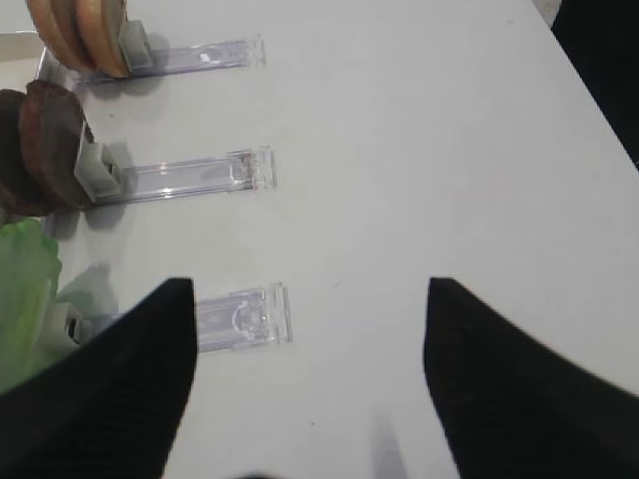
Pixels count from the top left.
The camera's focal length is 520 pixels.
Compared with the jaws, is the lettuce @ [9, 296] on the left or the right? Left.
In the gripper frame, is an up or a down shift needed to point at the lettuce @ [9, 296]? You'd move down.
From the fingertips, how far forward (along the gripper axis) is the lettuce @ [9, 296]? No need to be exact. Looks like 13 cm.
